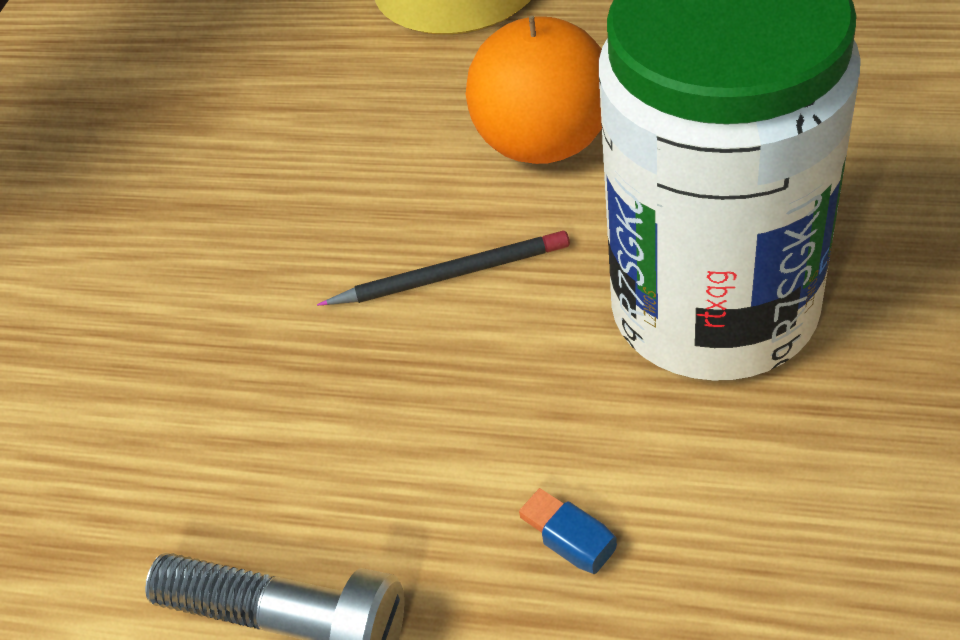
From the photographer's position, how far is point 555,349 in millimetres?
500

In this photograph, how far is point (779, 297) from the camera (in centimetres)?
43.7

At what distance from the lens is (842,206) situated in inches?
20.94

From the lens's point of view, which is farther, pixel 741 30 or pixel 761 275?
pixel 761 275

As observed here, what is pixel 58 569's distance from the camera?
0.46 meters

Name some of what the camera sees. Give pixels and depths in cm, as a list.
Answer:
- plug (570,531): 42.8 cm
- bolt (279,600): 40.8 cm

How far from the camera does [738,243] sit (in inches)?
16.10

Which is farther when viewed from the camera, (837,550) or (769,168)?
(837,550)

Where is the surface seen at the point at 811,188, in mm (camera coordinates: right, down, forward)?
(114, -45, 399)

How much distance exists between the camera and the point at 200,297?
54.5cm

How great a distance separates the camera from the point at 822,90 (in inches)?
14.65

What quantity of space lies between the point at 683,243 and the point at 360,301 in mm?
170

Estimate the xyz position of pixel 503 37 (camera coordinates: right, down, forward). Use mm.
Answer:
(11, -131, 539)

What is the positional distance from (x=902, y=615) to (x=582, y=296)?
18.9cm

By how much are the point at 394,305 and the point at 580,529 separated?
0.15 m

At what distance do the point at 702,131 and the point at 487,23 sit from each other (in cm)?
29.4

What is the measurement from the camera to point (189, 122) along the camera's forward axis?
24.74 inches
